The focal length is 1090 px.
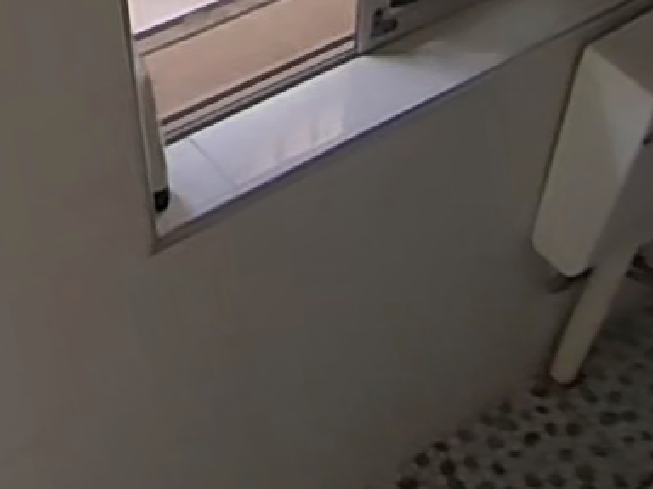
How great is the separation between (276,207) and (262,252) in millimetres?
75

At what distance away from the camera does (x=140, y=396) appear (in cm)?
163.6

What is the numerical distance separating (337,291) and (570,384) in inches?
18.86

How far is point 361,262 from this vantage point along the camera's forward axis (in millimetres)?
1778

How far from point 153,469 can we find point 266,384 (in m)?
0.225

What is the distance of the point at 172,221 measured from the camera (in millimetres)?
1043

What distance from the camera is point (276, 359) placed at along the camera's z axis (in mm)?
1759

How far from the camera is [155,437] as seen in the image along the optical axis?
1657 millimetres

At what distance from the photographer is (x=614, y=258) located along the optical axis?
66.04 inches

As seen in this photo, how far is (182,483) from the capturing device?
165.7cm

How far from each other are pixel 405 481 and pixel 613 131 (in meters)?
0.732

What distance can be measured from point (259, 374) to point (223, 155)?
705 millimetres

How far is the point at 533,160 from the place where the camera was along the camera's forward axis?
144.7 centimetres

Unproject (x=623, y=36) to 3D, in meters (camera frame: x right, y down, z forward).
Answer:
(0.346, -0.242, 1.269)

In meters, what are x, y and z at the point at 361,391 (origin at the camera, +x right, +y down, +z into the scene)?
(0.058, 0.244, 1.793)

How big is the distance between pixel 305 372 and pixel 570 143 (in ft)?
2.055

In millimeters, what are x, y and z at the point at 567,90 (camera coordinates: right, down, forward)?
(293, -187, 1327)

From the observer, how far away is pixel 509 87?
1417 millimetres
